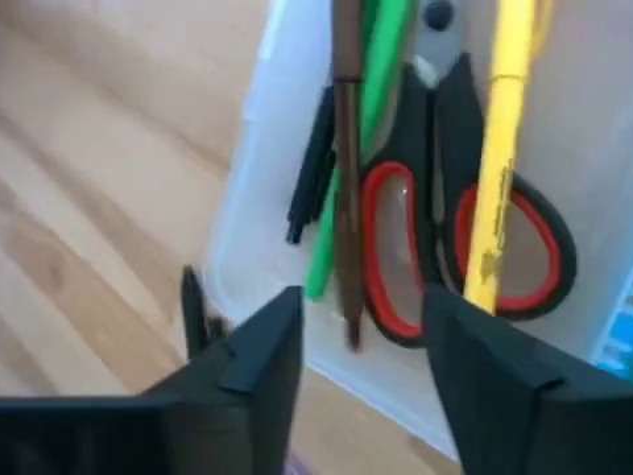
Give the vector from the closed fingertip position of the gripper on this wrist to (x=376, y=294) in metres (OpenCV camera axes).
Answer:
(0.009, 0.004, 0.057)

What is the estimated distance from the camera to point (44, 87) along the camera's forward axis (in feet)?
0.976

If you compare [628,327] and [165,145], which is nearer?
[628,327]

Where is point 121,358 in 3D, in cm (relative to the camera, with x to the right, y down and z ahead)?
(-11.4, 7.1, 25.4)

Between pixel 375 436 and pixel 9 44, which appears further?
pixel 9 44

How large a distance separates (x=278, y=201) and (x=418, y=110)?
0.076 m

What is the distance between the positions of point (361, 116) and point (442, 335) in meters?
0.096

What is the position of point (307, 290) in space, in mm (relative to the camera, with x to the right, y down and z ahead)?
(-3, 22, 182)

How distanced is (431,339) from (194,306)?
0.147m

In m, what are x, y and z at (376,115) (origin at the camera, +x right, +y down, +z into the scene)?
(0.023, -0.046, 0.161)

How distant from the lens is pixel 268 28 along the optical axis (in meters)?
0.200

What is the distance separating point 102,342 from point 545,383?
0.866 feet

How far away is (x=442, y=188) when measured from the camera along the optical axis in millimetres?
148

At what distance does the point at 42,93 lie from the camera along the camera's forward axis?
298 millimetres

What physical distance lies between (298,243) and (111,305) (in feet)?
0.460

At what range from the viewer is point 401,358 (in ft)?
0.554

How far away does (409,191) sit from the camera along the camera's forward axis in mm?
155

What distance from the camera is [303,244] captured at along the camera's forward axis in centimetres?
19.1

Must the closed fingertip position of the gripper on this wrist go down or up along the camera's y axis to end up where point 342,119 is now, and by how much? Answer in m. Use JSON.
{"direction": "up", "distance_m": 0.062}

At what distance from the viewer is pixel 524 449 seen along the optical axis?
2.47 inches

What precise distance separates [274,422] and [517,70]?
114 mm

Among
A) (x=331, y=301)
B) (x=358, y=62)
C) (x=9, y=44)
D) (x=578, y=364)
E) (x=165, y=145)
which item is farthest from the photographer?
(x=9, y=44)

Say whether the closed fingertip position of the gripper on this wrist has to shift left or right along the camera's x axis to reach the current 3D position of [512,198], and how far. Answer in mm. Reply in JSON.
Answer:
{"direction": "right", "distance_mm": 50}

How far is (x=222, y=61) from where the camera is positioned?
0.215 m

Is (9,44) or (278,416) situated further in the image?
(9,44)

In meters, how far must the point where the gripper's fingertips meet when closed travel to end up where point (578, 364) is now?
0.051

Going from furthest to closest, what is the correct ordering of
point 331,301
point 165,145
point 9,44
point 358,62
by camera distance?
point 9,44 → point 165,145 → point 331,301 → point 358,62
